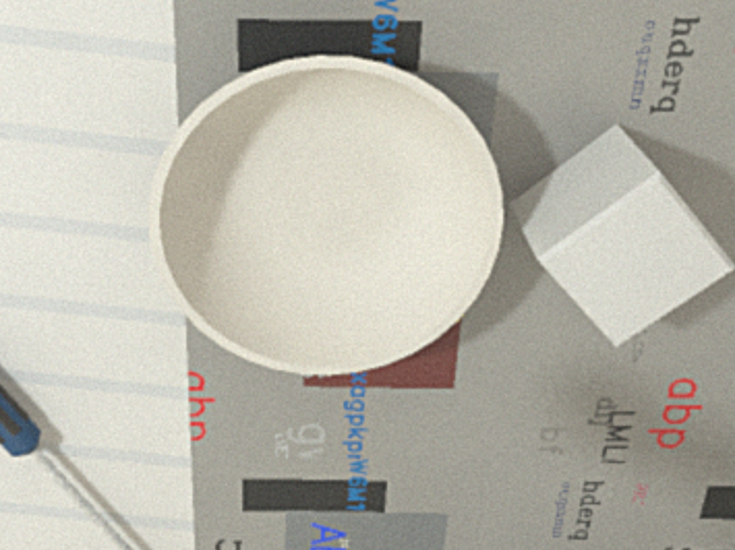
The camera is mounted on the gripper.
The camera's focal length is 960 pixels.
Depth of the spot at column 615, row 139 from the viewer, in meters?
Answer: 0.272 meters.
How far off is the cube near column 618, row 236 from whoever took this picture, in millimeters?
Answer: 254 millimeters.
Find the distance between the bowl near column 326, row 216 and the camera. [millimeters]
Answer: 281 millimeters.
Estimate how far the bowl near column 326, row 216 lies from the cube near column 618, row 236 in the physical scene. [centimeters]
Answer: 8.1 centimeters.
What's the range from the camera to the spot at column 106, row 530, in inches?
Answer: 13.0 inches.
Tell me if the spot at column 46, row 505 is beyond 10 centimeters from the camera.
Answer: Yes.
